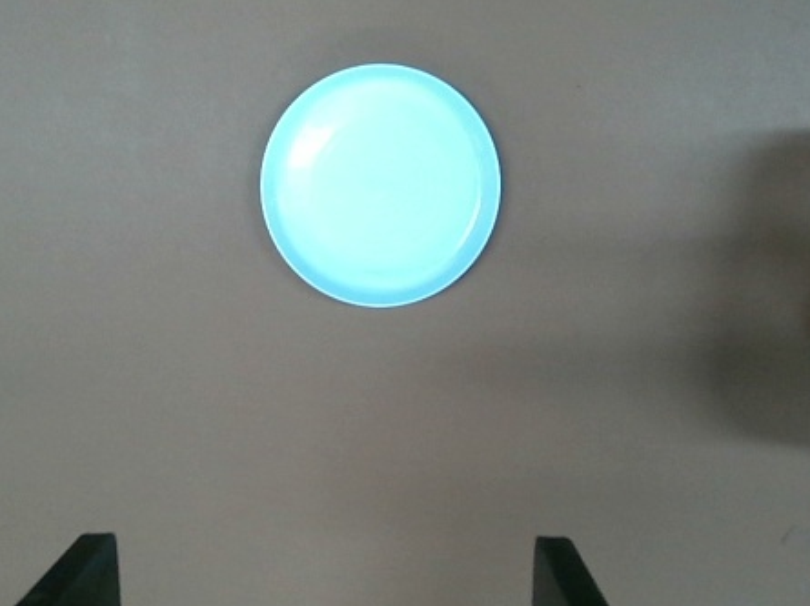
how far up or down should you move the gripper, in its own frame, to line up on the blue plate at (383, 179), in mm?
up by 130

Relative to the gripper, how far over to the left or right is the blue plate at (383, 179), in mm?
right by 20

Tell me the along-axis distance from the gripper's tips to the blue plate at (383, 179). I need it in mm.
403

